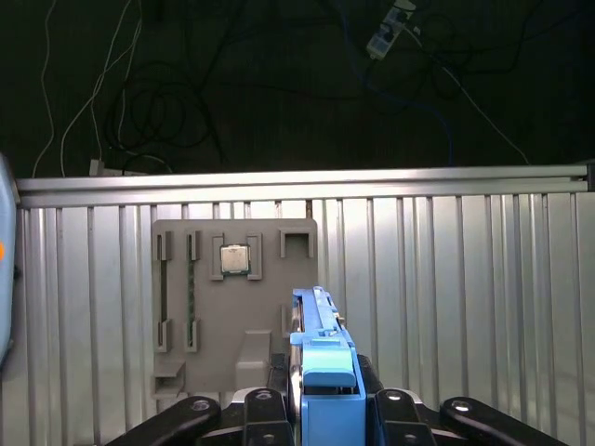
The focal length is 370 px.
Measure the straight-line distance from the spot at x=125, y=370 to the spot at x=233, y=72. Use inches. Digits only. 43.8
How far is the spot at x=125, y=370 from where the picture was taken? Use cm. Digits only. 46.0
